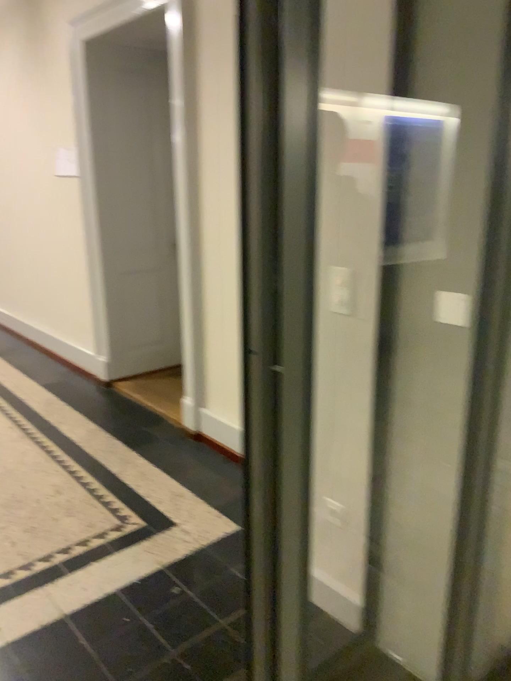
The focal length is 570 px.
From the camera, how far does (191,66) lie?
119 inches

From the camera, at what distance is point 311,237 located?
1.10 meters

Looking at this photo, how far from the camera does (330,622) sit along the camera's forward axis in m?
1.35

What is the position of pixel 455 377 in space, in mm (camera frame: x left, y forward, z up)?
(-422, 1193, -94)

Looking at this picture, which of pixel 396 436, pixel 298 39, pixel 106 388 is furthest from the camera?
pixel 106 388

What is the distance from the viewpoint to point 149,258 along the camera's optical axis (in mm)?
4215

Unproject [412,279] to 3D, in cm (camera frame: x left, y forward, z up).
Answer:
(-31, 112, 11)

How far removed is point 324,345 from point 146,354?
3.36 m

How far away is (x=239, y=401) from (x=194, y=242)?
91cm

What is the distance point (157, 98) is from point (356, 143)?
10.8 ft

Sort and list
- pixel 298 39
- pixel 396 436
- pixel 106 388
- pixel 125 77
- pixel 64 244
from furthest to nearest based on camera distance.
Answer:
pixel 64 244 > pixel 106 388 > pixel 125 77 > pixel 396 436 > pixel 298 39

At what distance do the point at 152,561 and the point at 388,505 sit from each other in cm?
141

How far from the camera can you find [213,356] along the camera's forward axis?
10.7 ft

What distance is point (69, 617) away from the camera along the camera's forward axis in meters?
2.02

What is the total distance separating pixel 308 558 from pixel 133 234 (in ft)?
10.6

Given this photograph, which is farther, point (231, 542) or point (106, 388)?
point (106, 388)

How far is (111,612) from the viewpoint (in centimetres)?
203

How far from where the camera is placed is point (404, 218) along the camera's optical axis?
1.09m

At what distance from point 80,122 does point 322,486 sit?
10.8 ft

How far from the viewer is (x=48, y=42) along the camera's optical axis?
4406 mm

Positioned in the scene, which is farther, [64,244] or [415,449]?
[64,244]

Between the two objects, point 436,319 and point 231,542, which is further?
point 231,542

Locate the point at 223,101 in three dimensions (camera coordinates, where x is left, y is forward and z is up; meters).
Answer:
(0.15, 2.80, 1.15)
